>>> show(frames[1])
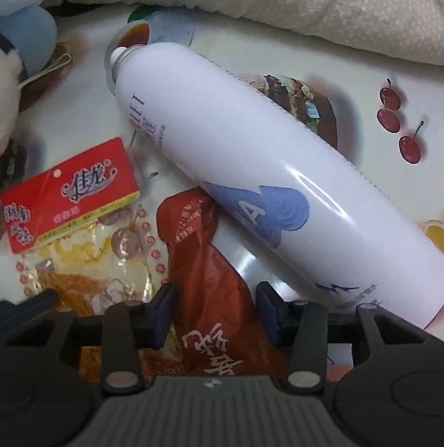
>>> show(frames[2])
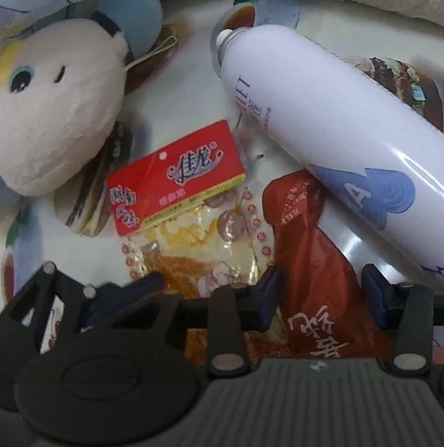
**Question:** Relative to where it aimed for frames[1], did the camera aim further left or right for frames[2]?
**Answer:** Left.

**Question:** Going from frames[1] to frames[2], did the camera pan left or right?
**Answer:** Left.

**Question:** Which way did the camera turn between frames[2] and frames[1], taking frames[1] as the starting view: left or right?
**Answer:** Left.

